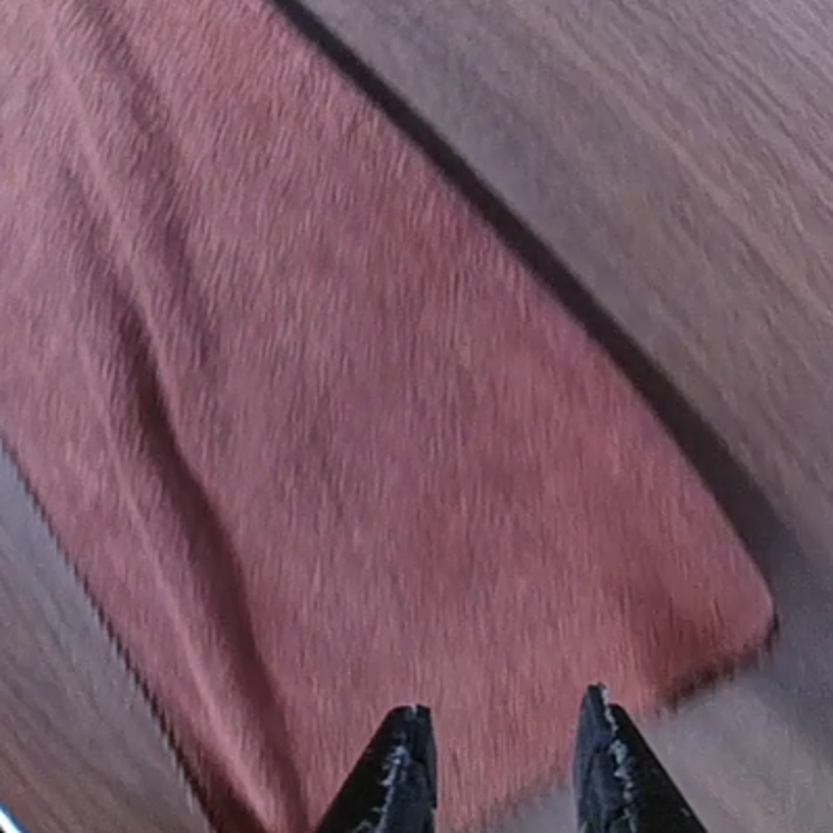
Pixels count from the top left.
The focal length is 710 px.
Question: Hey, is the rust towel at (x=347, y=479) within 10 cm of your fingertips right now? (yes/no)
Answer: Yes

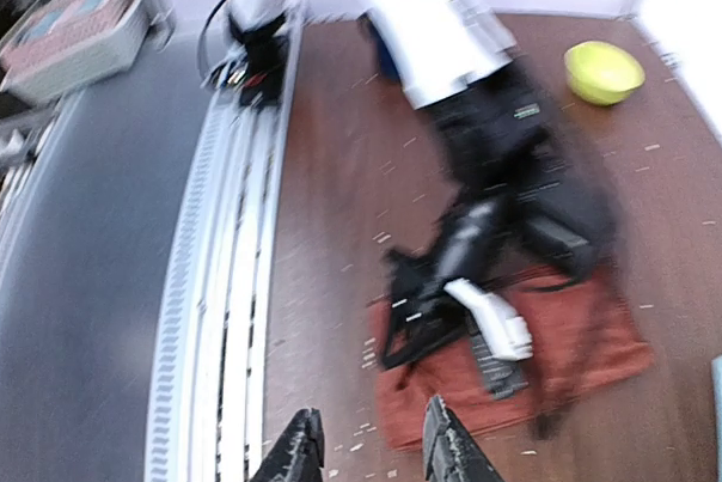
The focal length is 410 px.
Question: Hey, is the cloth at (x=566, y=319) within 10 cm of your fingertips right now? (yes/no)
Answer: No

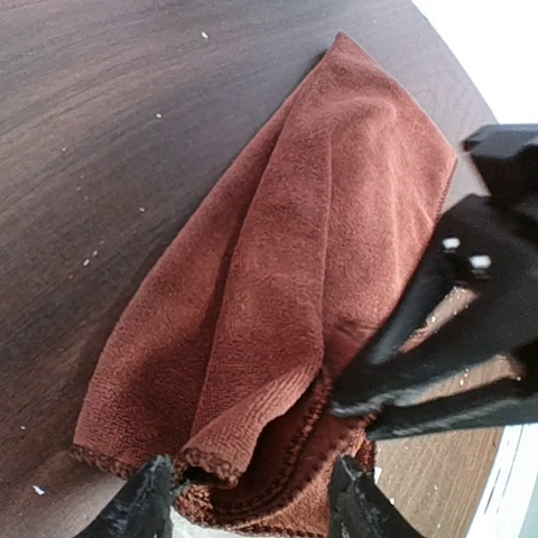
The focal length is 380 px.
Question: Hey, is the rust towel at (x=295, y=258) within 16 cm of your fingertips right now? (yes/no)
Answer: Yes

